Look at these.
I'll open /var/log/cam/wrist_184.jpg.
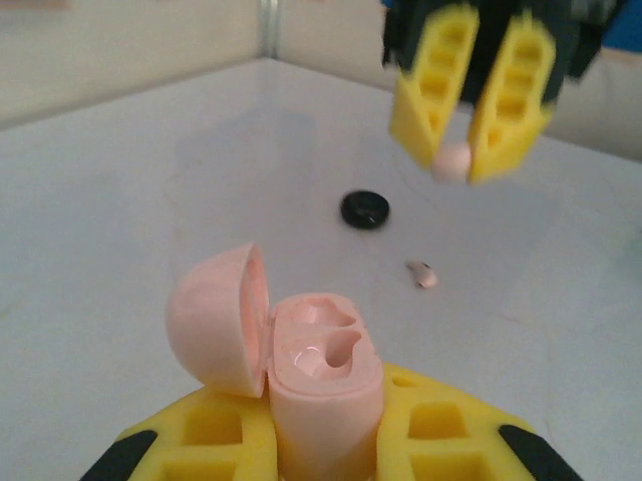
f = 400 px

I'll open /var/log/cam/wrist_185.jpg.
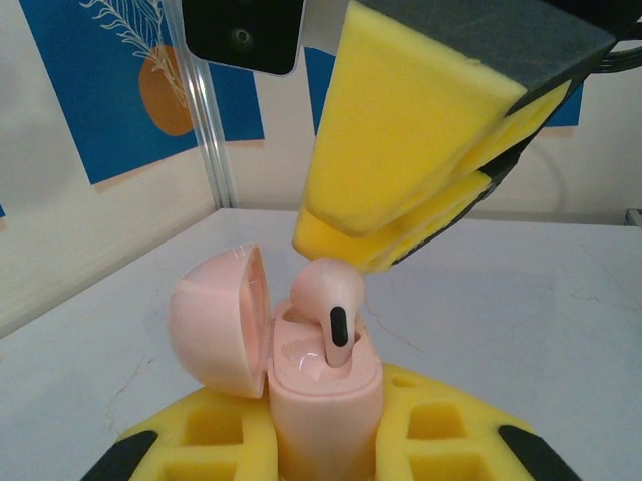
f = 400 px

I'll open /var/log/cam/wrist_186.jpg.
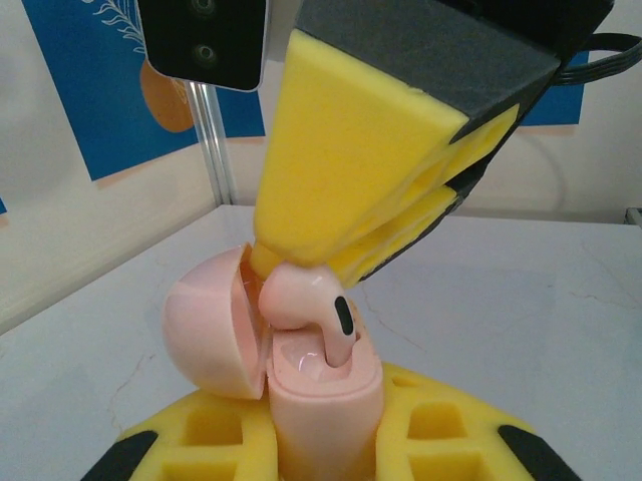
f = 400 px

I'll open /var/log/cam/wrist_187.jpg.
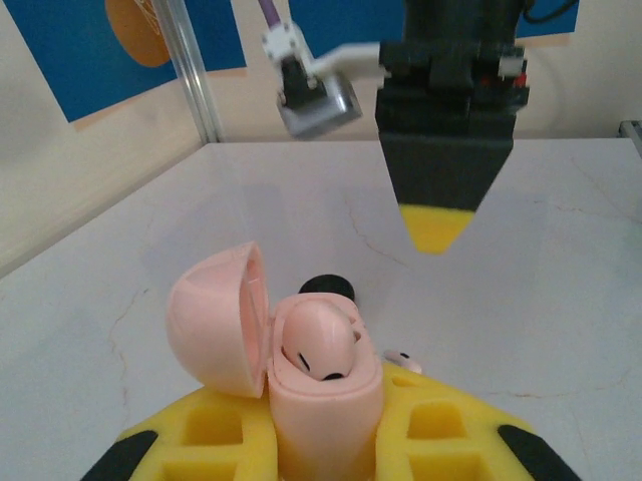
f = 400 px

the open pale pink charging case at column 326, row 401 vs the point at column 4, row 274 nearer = open pale pink charging case at column 326, row 401
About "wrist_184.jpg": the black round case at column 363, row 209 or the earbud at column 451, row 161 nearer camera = earbud
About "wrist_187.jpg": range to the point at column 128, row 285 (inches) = 17
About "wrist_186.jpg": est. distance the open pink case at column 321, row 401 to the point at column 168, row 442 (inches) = 1
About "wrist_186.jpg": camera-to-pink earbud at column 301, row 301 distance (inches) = 3
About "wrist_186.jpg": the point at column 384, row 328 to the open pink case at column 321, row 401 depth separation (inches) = 13
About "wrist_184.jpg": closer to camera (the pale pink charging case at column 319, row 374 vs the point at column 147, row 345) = pale pink charging case at column 319, row 374
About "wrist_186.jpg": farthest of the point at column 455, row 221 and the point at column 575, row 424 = point at column 455, row 221
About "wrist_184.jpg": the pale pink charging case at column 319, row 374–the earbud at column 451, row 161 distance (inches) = 4
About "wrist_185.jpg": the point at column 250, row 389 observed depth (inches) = 3
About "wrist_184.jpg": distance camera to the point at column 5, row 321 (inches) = 10
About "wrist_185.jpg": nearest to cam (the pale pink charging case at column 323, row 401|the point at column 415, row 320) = pale pink charging case at column 323, row 401
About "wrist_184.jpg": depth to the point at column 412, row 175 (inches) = 18
